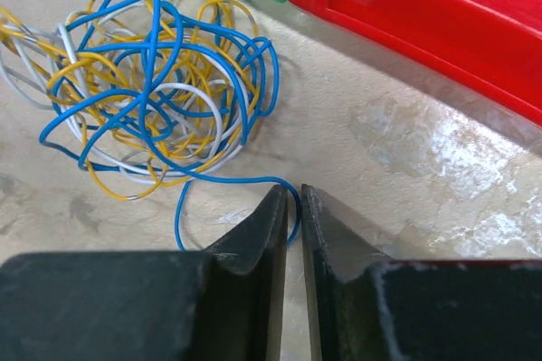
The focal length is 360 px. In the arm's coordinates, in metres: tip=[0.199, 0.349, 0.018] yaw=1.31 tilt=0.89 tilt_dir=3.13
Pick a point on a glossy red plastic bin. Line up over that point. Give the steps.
Glossy red plastic bin: pixel (477, 4)
Going straight down, the gripper lands at: (296, 191)
Offset right in the picture ≈ 0.063 m
Offset up in the picture ≈ 0.056 m
Picture right, in the arm's axes = (cos(yaw), sin(yaw)) = (cos(1.31), sin(1.31)) = (0.258, 0.966)
Picture up, in the arm's axes = (-sin(yaw), cos(yaw)) = (-0.966, 0.258)
Move = offset right × picture right + offset up × picture up = 0.063 × (0.258, 0.966) + 0.056 × (-0.966, 0.258) = (-0.038, 0.075) m
Target = tip + move = (0.199, 0.349) + (-0.038, 0.075) = (0.161, 0.424) m
Distance to move = √((-0.038)² + 0.075²) = 0.084 m
Lined up to begin with (within 0.02 m)? 0.084 ≥ 0.02, so no
